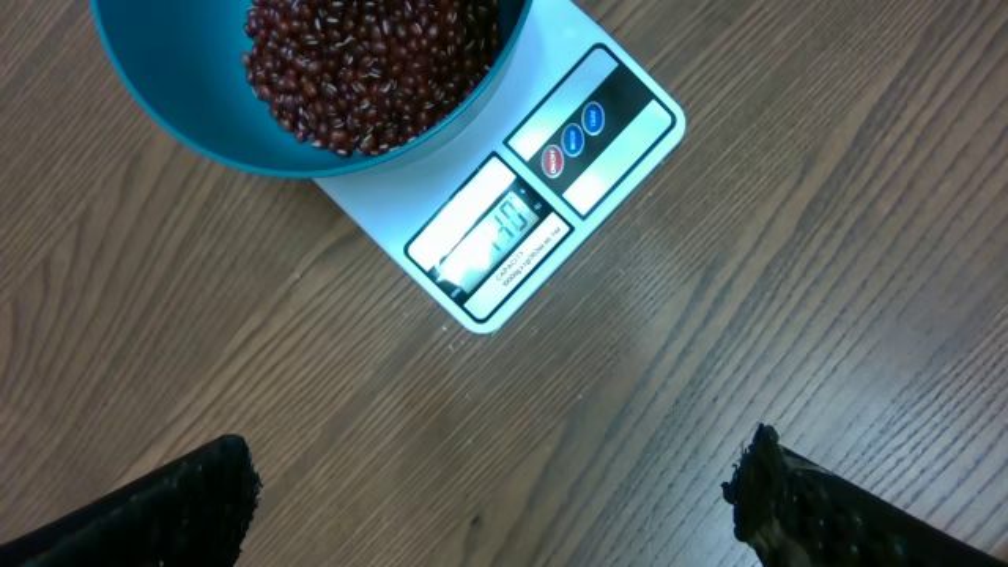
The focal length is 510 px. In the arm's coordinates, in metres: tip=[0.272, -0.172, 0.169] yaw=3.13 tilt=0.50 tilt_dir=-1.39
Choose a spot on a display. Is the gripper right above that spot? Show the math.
Display: pixel (512, 219)
Where the gripper would land: (539, 359)
Offset right in the image ≈ -0.012 m
Offset up in the image ≈ 0.071 m
Image right, in the arm's axes = (cos(yaw), sin(yaw)) = (cos(3.13), sin(3.13)) = (-1.000, 0.012)
Image up, in the arm's axes = (-sin(yaw), cos(yaw)) = (-0.012, -1.000)
Move = offset right × image right + offset up × image up = -0.012 × (-1.000, 0.012) + 0.071 × (-0.012, -1.000) = (0.011, -0.071) m
New position = tip + move = (0.272, -0.172) + (0.011, -0.071) = (0.283, -0.243) m
Length of the move = √(0.011² + (-0.071)²) = 0.072 m
Lined up (within 0.02 m)? 0.072 ≥ 0.02, so no
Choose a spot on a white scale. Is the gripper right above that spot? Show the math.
White scale: pixel (481, 211)
Where the gripper would land: (539, 359)
Offset right in the image ≈ -0.028 m
Offset up in the image ≈ 0.075 m
Image right, in the arm's axes = (cos(yaw), sin(yaw)) = (cos(3.13), sin(3.13)) = (-1.000, 0.012)
Image up, in the arm's axes = (-sin(yaw), cos(yaw)) = (-0.012, -1.000)
Move = offset right × image right + offset up × image up = -0.028 × (-1.000, 0.012) + 0.075 × (-0.012, -1.000) = (0.027, -0.075) m
New position = tip + move = (0.272, -0.172) + (0.027, -0.075) = (0.299, -0.247) m
Length of the move = √(0.027² + (-0.075)²) = 0.080 m
Lined up (within 0.02 m)? 0.080 ≥ 0.02, so no
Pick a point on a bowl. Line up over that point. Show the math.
Bowl: pixel (177, 41)
Where the gripper would land: (539, 359)
Offset right in the image ≈ -0.150 m
Offset up in the image ≈ 0.139 m
Image right, in the arm's axes = (cos(yaw), sin(yaw)) = (cos(3.13), sin(3.13)) = (-1.000, 0.012)
Image up, in the arm's axes = (-sin(yaw), cos(yaw)) = (-0.012, -1.000)
Move = offset right × image right + offset up × image up = -0.150 × (-1.000, 0.012) + 0.139 × (-0.012, -1.000) = (0.148, -0.141) m
New position = tip + move = (0.272, -0.172) + (0.148, -0.141) = (0.420, -0.313) m
Length of the move = √(0.148² + (-0.141)²) = 0.204 m
Lined up before the move (within 0.02 m)? 0.204 ≥ 0.02, so no
